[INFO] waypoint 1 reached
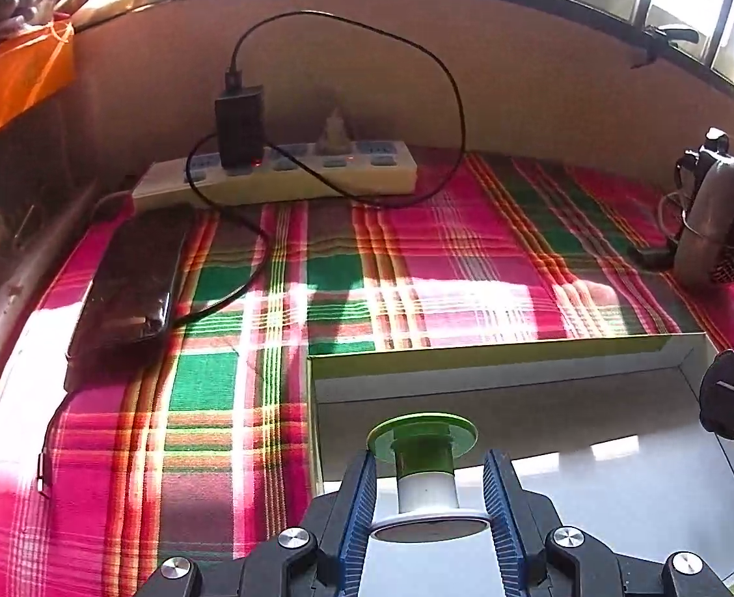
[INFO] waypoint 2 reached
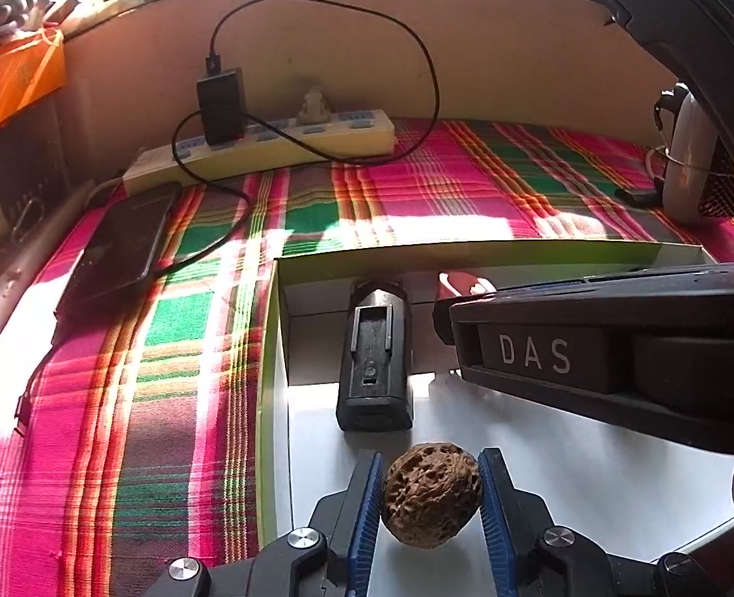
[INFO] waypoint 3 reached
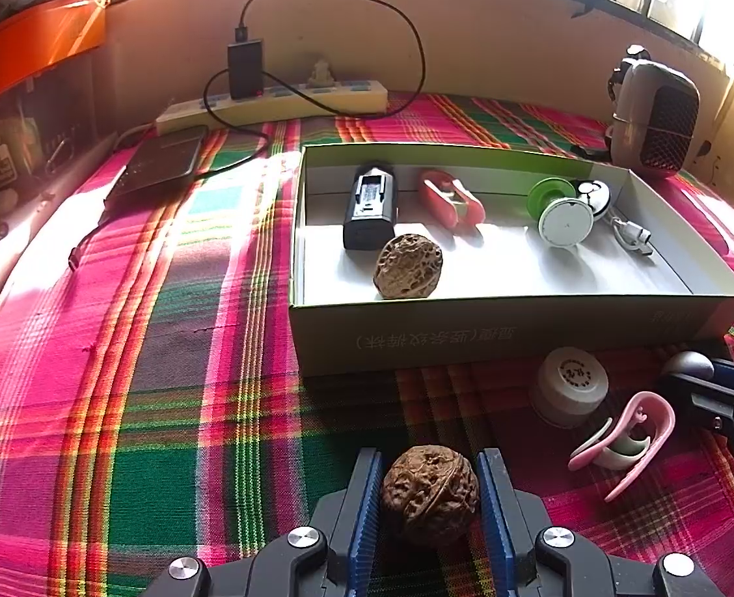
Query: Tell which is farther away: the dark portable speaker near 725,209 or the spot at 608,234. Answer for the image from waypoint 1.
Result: The spot at 608,234.
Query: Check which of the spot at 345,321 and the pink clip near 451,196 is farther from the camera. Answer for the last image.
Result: The pink clip near 451,196.
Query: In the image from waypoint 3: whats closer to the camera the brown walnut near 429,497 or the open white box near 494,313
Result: The brown walnut.
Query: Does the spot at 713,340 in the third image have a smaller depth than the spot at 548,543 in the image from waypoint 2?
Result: No.
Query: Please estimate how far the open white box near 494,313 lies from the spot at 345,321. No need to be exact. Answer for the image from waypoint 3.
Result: 52 mm.
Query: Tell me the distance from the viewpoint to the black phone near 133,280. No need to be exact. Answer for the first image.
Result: 241 mm.
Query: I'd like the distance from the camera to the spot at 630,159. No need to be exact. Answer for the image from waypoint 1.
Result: 454 mm.
